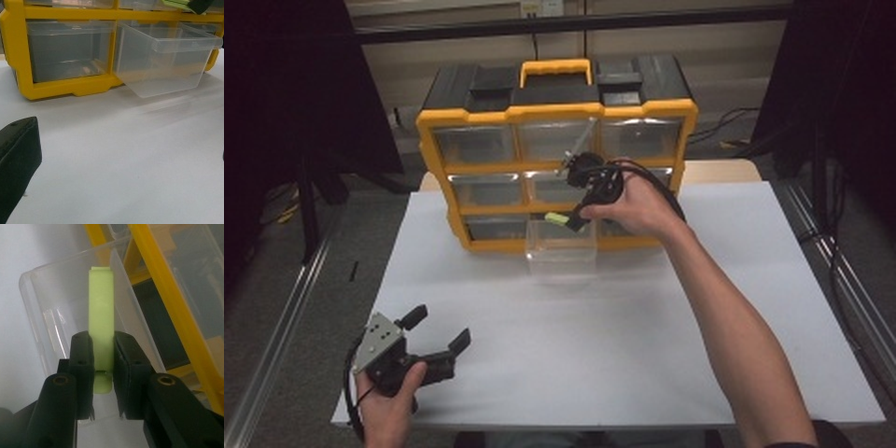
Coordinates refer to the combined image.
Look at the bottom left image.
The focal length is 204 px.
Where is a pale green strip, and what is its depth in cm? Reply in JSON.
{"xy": [101, 324], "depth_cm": 8.6}
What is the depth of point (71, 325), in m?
0.248
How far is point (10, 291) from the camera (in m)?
0.260
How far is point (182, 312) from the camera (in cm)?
12.4
